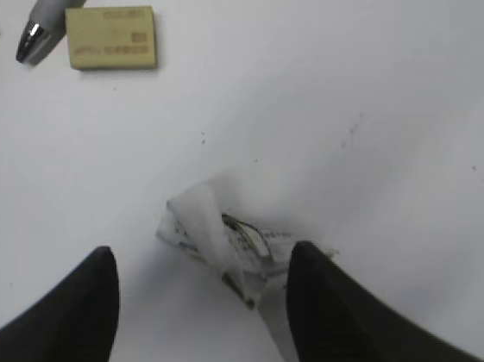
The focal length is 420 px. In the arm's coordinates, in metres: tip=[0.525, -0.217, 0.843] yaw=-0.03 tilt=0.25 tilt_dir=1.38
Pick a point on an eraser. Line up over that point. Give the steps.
Eraser: at (111, 37)
Going straight down, the gripper lands at: (200, 246)
Offset right in the image: about -0.031 m
Offset up in the image: about 0.073 m
Image right, in the arm's axes = (cos(yaw), sin(yaw)) = (cos(-0.03), sin(-0.03)) = (1.000, -0.030)
Image up, in the arm's axes = (-sin(yaw), cos(yaw)) = (0.030, 1.000)
Move = offset right * image right + offset up * image up = -0.031 * (1.000, -0.030) + 0.073 * (0.030, 1.000) = (-0.029, 0.074) m
New position = tip + move = (0.525, -0.217) + (-0.029, 0.074) = (0.496, -0.143) m
Distance to move = sqrt((-0.029)^2 + 0.074^2) = 0.079 m
Lined up already (within 0.02 m)? 0.079 >= 0.02, so no
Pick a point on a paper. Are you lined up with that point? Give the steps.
Paper: at (229, 241)
Going straight down, the gripper lands at: (200, 246)
Offset right in the image: about 0.011 m
Offset up in the image: about 0.001 m
Image right, in the arm's axes = (cos(yaw), sin(yaw)) = (cos(-0.03), sin(-0.03)) = (1.000, -0.030)
Image up, in the arm's axes = (-sin(yaw), cos(yaw)) = (0.030, 1.000)
Move = offset right * image right + offset up * image up = 0.011 * (1.000, -0.030) + 0.001 * (0.030, 1.000) = (0.011, 0.001) m
New position = tip + move = (0.525, -0.217) + (0.011, 0.001) = (0.536, -0.216) m
Distance to move = sqrt(0.011^2 + 0.001^2) = 0.011 m
Lined up (within 0.02 m)? 0.011 < 0.02, so yes
